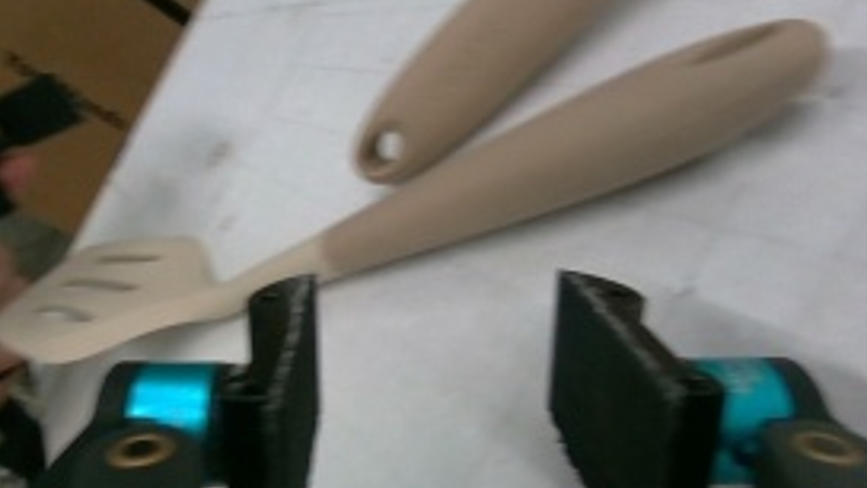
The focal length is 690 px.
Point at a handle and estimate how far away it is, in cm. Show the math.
Position in the image: (505, 33)
Edge pixels: (470, 3), (537, 70)
Apparent size = sqrt((537 - 470)^2 + (70 - 3)^2) = 95 px
True size ≈ 2.2 cm
Depth = focal length * true size / apparent size = 690 * 2.2 / 95 = 16.0 cm
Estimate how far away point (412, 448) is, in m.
0.149
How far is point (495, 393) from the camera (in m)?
0.138
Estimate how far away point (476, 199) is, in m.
0.144
